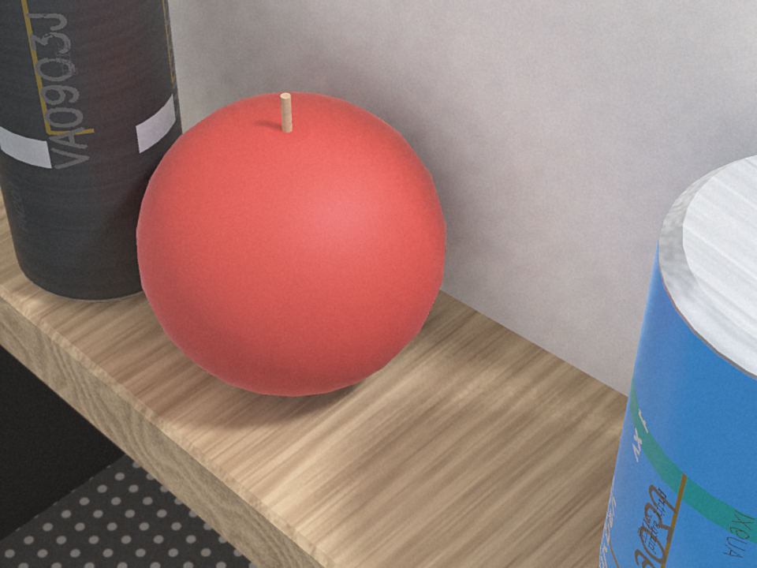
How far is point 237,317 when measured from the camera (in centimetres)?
34.2

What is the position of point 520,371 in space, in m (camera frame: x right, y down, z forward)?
(0.040, 0.024, 0.395)

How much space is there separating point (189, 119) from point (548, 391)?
0.506 feet

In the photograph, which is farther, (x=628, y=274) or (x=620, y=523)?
(x=628, y=274)

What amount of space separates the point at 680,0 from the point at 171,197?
0.430 feet

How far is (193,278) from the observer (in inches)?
13.52

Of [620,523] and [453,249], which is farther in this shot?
[453,249]

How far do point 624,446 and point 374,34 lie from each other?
137mm

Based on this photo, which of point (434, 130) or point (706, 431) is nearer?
point (706, 431)

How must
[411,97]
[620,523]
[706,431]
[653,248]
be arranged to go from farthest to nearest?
[411,97] > [653,248] > [620,523] > [706,431]

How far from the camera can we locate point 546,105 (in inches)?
13.76

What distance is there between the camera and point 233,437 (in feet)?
1.236

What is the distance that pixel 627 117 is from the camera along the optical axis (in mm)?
334

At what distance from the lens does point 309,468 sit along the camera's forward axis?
369 mm

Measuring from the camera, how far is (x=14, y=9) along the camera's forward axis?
0.342 metres

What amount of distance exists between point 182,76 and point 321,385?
137 mm

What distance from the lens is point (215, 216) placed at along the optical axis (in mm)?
340

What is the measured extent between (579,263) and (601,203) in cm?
2.3

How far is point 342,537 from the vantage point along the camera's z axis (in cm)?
35.3

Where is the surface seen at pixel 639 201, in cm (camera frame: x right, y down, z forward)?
(6.4, -2.0, 34.6)

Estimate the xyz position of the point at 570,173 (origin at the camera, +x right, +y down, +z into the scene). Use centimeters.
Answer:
(4.9, -2.8, 35.7)

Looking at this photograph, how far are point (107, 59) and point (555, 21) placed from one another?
11.2 cm

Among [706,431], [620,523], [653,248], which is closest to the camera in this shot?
[706,431]
